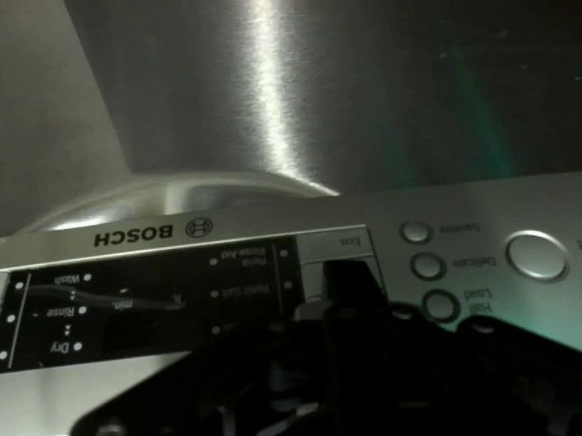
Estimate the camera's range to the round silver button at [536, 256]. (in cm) The camera sees the round silver button at [536, 256] at a depth of 18.6 cm.
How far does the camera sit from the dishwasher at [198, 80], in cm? Looking through the camera, the dishwasher at [198, 80] is about 33.4 cm away.
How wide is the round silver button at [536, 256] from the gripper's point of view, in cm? The breadth of the round silver button at [536, 256] is about 2.3 cm.
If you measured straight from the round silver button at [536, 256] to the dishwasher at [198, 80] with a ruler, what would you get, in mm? The segment joining the round silver button at [536, 256] and the dishwasher at [198, 80] has a length of 237 mm.
